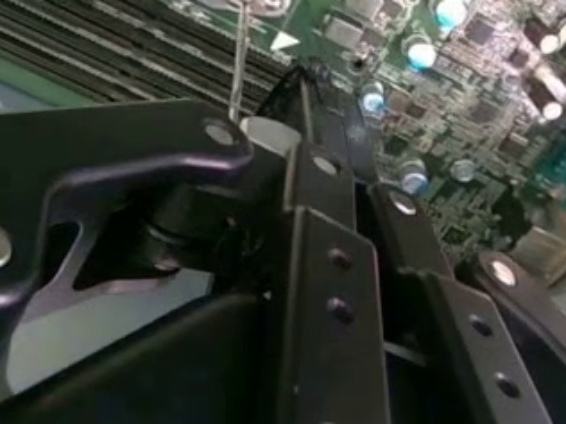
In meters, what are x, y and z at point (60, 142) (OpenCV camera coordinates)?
(-0.030, -0.009, 0.094)

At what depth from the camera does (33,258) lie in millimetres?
76

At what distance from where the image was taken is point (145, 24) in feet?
0.68

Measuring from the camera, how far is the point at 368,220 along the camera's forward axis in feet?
0.41

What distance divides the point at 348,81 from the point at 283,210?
0.12 m

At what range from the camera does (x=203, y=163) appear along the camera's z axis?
0.350 ft

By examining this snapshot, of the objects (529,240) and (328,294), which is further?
(529,240)

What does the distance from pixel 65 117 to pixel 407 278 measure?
0.180 ft

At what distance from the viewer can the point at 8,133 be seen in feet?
0.30

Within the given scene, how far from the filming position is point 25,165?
0.285ft

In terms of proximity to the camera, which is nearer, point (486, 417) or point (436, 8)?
point (486, 417)

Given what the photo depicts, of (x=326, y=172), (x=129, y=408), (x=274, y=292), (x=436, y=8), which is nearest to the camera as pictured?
(x=129, y=408)

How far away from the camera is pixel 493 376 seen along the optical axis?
0.09 meters

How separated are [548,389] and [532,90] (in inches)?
5.27

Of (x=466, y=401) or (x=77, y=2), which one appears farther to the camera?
(x=77, y=2)

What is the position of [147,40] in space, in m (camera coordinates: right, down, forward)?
(-0.041, -0.052, 0.209)

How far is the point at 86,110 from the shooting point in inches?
4.04

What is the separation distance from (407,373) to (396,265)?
2.1 centimetres

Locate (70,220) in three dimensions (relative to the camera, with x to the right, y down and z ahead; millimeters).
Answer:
(-29, 1, 96)

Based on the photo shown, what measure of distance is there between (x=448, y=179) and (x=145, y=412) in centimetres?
18.5

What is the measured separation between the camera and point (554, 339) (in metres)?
0.11

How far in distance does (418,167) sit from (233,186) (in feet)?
0.43

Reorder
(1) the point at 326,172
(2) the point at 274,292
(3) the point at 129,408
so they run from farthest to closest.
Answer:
(1) the point at 326,172
(2) the point at 274,292
(3) the point at 129,408
